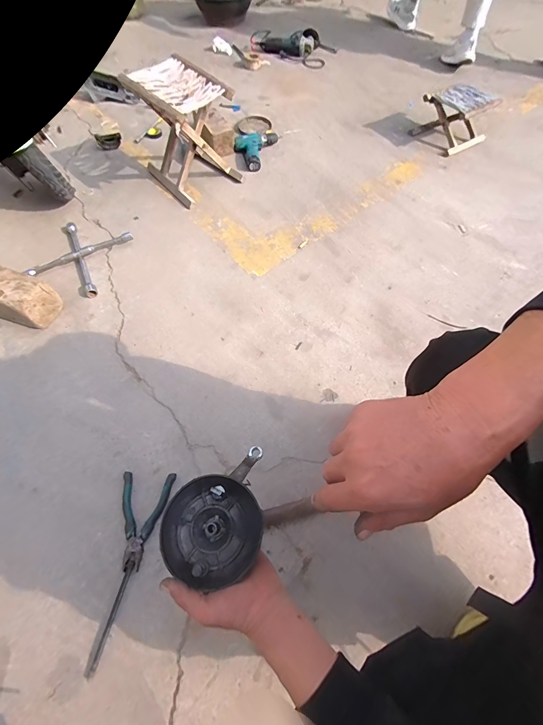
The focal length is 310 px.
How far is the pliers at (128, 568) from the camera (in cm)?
64.8
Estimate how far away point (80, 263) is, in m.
1.013
